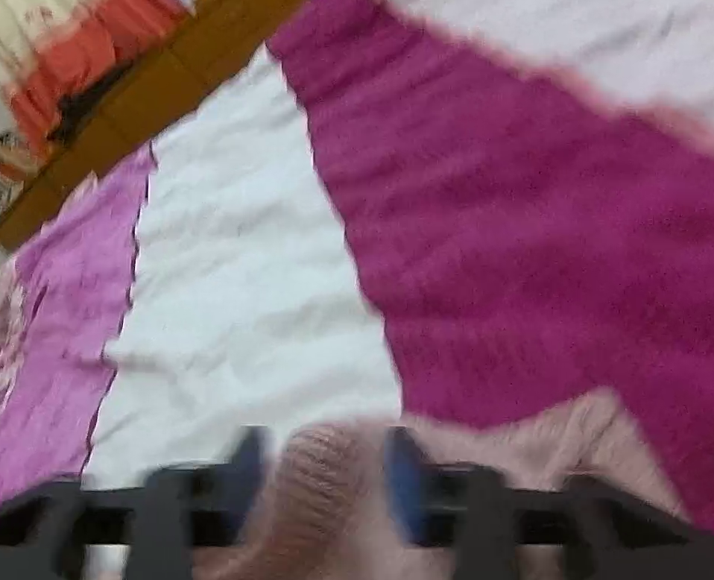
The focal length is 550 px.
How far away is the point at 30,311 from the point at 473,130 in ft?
2.93

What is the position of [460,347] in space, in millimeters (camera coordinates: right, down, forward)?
(44, 24, 233)

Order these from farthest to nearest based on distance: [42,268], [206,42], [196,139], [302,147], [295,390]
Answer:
[206,42] → [42,268] → [196,139] → [302,147] → [295,390]

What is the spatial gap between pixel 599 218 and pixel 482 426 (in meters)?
0.10

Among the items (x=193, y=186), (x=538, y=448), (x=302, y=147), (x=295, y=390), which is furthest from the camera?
(x=193, y=186)

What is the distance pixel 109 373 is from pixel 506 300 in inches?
17.16

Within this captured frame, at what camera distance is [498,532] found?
73 millimetres

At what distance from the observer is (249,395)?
32.0cm

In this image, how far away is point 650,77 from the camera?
266 mm

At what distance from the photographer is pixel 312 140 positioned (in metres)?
0.56

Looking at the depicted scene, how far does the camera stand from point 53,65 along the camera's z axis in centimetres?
202.5

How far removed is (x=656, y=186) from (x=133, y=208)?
78.8cm

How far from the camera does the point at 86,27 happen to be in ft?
6.66

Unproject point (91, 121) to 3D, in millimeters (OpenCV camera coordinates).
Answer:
(-1082, -703, 2040)

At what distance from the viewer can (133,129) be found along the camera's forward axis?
2.07m

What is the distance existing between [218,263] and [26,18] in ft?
7.54

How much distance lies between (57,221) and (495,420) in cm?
111.4

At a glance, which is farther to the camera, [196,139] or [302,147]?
[196,139]

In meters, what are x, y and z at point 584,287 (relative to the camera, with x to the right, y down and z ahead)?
(0.089, -0.002, 0.206)

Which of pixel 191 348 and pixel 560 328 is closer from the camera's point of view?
pixel 560 328

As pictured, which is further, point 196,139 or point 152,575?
point 196,139

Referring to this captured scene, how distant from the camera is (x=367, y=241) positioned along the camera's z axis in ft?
1.15

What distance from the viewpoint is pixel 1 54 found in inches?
79.08
